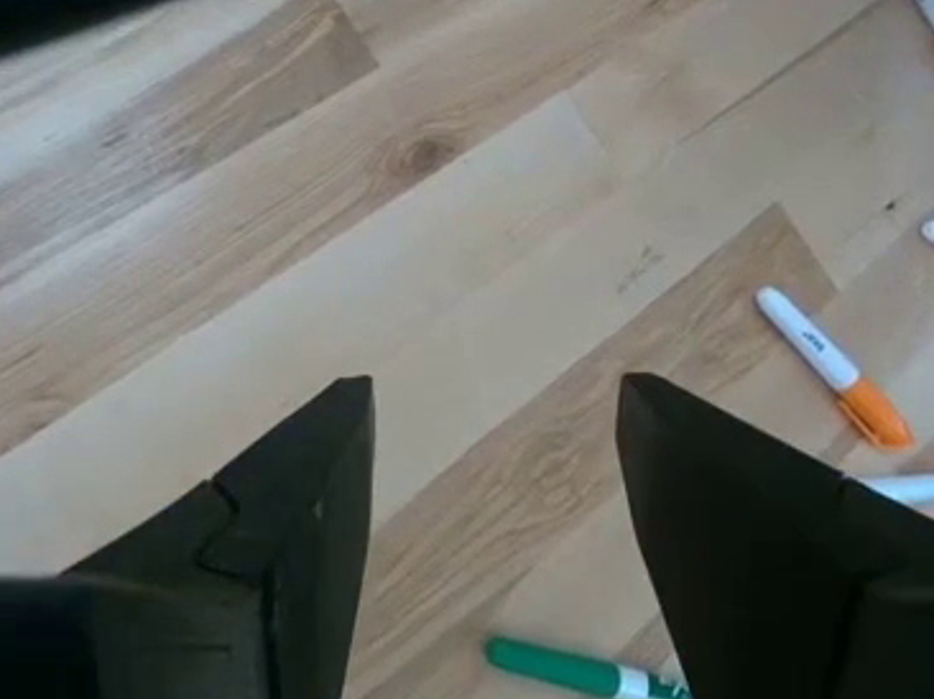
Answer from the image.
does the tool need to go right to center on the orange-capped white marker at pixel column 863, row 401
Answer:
Yes
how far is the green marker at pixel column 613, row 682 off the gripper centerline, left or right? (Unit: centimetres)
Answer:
right by 5.2
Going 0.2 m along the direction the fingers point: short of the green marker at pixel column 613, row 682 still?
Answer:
No
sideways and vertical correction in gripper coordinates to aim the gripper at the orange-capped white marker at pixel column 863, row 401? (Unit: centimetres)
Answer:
right by 16.2, then down by 10.4
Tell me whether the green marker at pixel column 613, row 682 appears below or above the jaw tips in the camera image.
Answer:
Below
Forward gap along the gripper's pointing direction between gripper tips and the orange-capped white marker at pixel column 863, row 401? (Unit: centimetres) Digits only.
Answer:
19.3
